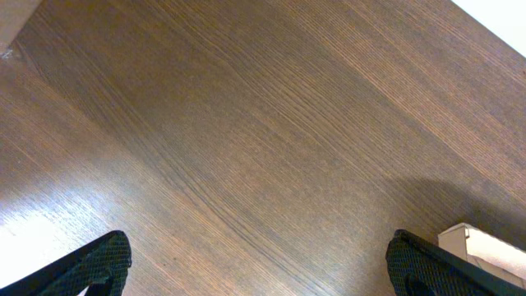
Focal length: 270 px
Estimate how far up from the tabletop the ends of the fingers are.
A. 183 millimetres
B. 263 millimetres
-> B. 263 millimetres
